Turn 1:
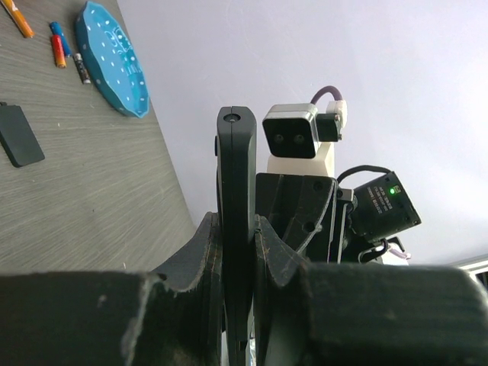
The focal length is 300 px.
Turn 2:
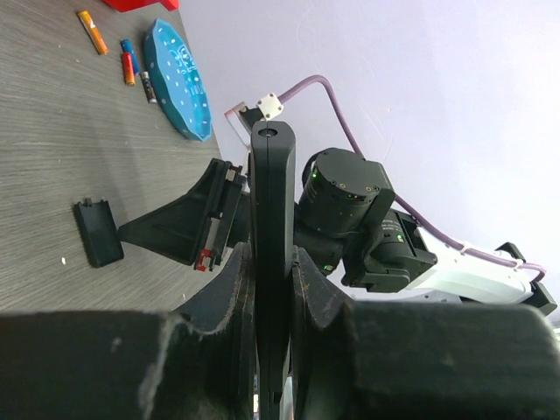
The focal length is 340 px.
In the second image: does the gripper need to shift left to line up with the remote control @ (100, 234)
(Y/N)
Y.

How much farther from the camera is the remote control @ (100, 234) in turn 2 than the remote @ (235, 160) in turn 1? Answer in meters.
0.206 metres.

